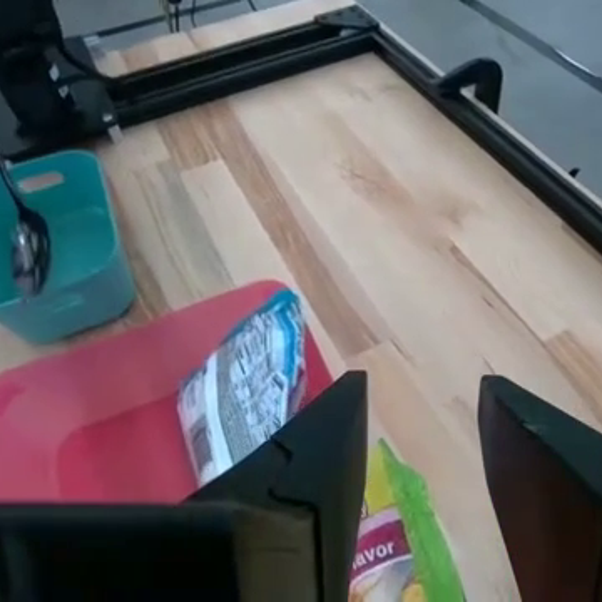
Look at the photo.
Q1. Does the hand have to go higher or lower in its camera image to point at the pink tray seen at (x=79, y=428)?
A1. Direction: down.

Q2. How far is it, along the gripper's heading, from the fingertips to the pink tray seen at (x=79, y=428)? No need to be exact.
A2. Looks like 8 inches.

Q3. Based on this wrist cam shot, is the pink tray seen at (x=79, y=428) left of where the TCP is now?
A3. yes

